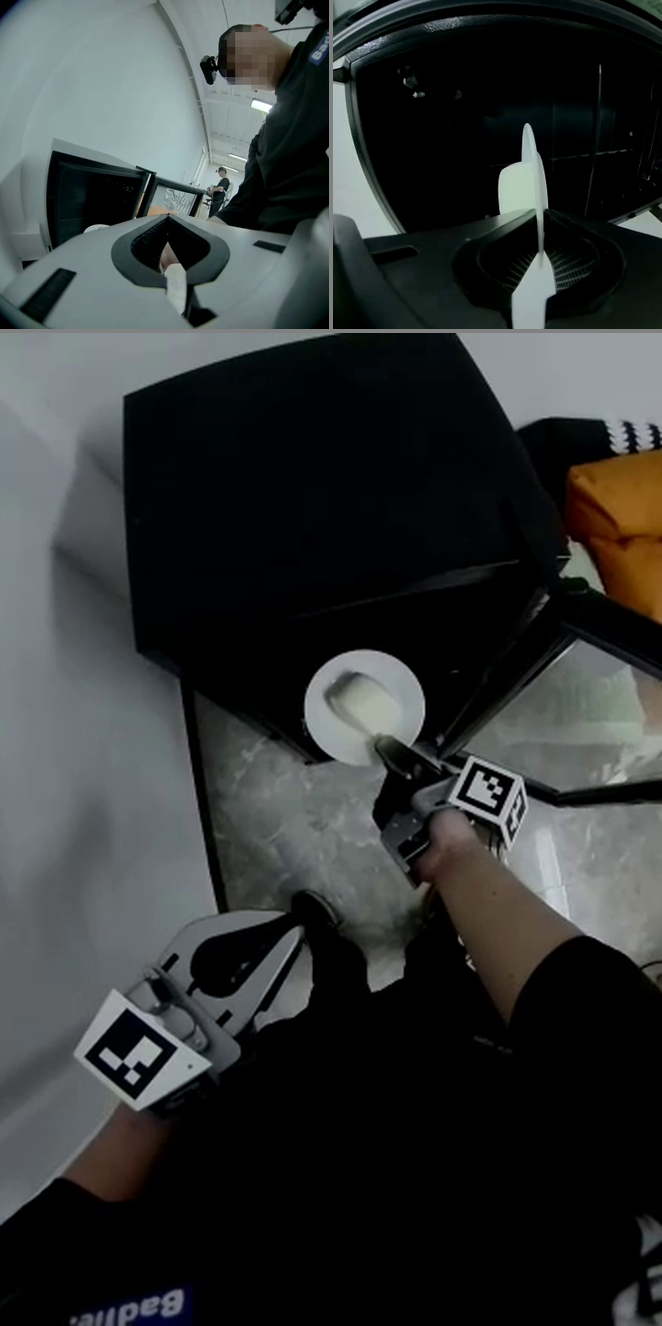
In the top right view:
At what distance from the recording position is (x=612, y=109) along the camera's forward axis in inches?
14.29

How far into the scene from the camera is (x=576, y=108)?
376mm

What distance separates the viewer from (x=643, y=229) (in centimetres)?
35.2

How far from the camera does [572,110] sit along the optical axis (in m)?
0.382

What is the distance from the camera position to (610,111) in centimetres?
36.8

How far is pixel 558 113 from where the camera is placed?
39.3 cm

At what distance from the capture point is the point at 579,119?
0.393 metres

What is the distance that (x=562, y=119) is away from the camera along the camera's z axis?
1.318 feet
